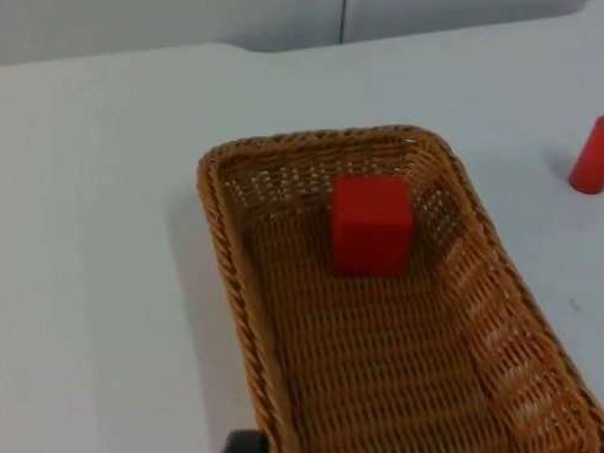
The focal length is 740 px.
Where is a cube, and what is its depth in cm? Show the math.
Position in the image: (371, 225)
Edges: (372, 175), (372, 276)
Size in the image = 276 - 175 = 101 px
Physical size ≈ 7.0 cm
Depth = focal length * physical size / size in the image = 740 * 7.0 / 101 = 51.3 cm
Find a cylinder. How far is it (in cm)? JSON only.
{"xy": [599, 154], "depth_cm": 58.7}
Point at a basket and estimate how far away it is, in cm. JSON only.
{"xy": [220, 249], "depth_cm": 47.1}
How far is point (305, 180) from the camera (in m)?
0.560
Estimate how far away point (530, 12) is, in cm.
82.5
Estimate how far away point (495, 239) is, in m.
0.492
